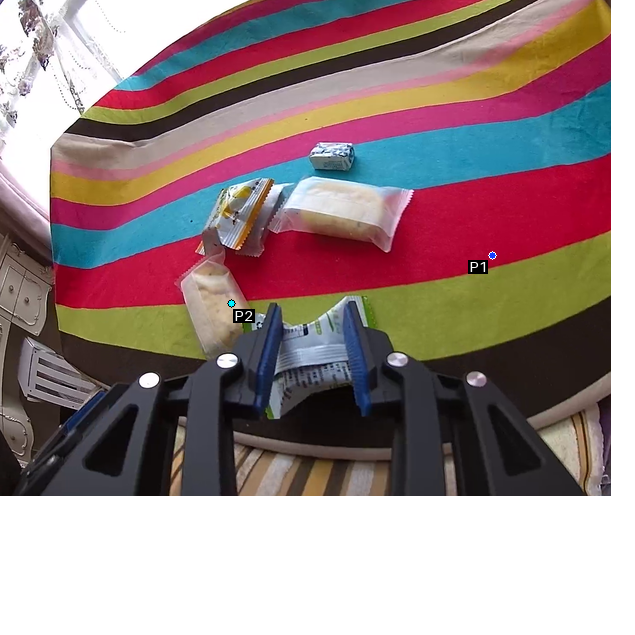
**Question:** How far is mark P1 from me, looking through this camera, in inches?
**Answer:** Mark P1 sits about 5 inches away.

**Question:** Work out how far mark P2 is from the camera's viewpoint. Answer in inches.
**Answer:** Estimated at 6 inches.

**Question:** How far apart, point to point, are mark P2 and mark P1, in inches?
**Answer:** I'd say 6 inches.

